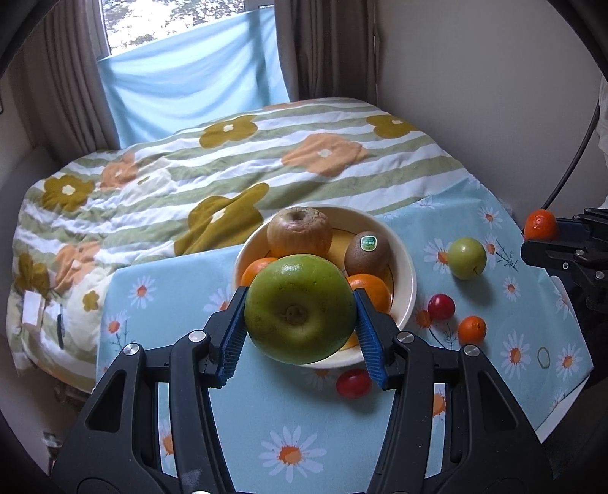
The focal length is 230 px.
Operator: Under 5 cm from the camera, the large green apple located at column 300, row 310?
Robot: nope
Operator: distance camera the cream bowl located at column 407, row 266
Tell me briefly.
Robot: Roughly 24.2 cm from the viewpoint.
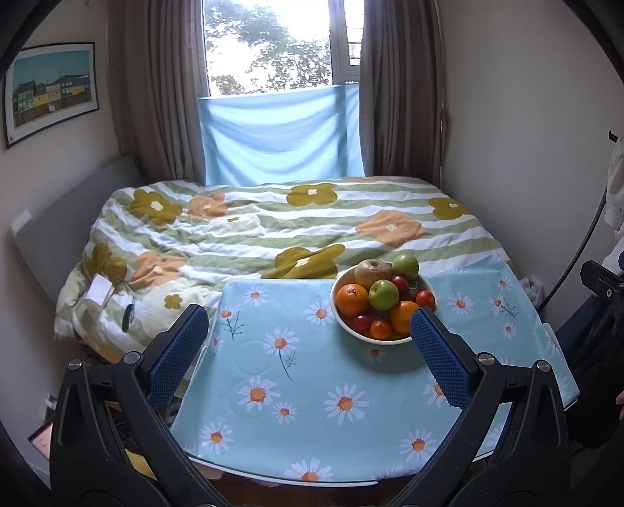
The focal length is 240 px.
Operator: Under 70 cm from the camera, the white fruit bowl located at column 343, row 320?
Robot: yep
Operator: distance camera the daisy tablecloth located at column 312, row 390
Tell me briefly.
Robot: Roughly 31.2 cm from the viewpoint.
